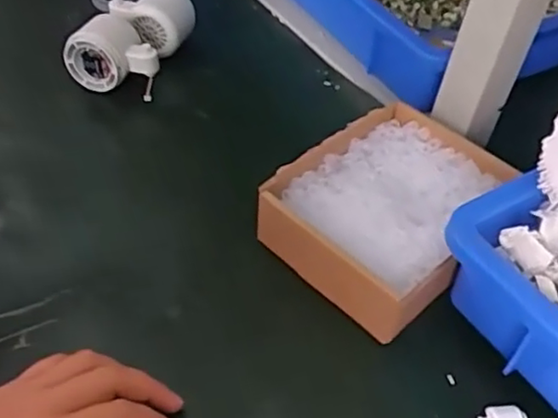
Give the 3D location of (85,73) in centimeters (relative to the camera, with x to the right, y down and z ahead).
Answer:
(-17.9, -12.5, 58.7)

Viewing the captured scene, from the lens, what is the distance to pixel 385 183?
502 millimetres

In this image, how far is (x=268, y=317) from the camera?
44.7 cm

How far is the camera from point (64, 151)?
0.568 m

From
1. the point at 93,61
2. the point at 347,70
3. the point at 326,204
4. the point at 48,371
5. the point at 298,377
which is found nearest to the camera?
the point at 48,371

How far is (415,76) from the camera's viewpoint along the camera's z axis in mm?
593

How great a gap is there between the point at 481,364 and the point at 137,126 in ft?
1.202

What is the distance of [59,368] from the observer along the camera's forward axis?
36.6 centimetres

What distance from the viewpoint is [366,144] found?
0.518 metres

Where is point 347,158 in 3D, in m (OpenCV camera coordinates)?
(0.054, -0.040, 0.511)

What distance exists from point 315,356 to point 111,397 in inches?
5.49

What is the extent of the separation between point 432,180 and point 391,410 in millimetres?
185

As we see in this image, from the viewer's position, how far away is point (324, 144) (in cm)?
49.7

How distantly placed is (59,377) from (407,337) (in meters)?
0.232

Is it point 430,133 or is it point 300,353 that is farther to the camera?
point 430,133

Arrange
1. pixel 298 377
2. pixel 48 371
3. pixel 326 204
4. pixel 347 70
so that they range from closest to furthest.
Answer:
pixel 48 371 < pixel 298 377 < pixel 326 204 < pixel 347 70

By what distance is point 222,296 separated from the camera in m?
0.452

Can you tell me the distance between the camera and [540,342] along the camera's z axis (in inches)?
15.84

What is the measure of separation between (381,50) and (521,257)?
0.893ft

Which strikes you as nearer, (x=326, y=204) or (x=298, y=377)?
(x=298, y=377)

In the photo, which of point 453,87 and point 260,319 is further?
point 453,87

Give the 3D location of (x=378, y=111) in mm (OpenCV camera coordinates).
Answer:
(81, -80, 530)

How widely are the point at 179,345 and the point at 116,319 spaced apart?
1.88 inches
